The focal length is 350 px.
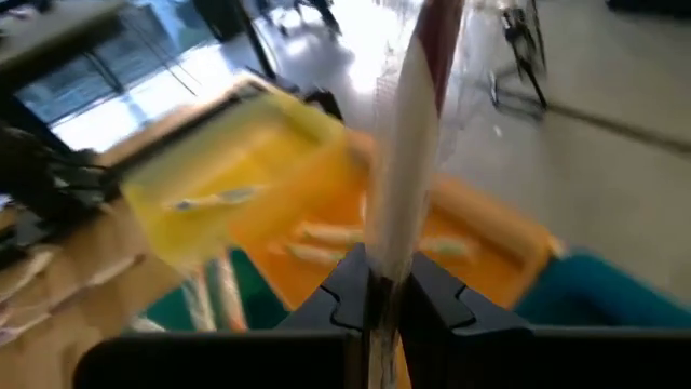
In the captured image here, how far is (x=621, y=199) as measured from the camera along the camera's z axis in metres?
1.286

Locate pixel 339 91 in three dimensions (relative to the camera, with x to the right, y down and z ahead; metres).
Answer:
(-0.085, -0.679, 2.315)

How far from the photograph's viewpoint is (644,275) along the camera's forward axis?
1095 mm

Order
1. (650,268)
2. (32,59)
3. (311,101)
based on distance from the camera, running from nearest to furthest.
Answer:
(311,101) < (32,59) < (650,268)

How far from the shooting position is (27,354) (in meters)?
0.390

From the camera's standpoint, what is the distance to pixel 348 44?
2.762 meters

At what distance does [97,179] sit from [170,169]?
177 mm

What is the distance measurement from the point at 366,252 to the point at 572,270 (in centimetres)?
23.3

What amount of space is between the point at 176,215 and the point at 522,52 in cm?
161.9

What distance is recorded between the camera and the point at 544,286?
257 millimetres

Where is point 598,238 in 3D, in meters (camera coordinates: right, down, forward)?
(0.859, 0.154, 1.210)

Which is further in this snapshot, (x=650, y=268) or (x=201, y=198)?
(x=650, y=268)

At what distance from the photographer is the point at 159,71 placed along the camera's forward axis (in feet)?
10.037

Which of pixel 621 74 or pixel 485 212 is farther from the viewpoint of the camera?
pixel 621 74

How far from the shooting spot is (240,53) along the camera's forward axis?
3009 millimetres

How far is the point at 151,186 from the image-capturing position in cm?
47.8

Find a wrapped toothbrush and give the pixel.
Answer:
[416,130]

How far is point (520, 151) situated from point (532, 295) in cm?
148.0
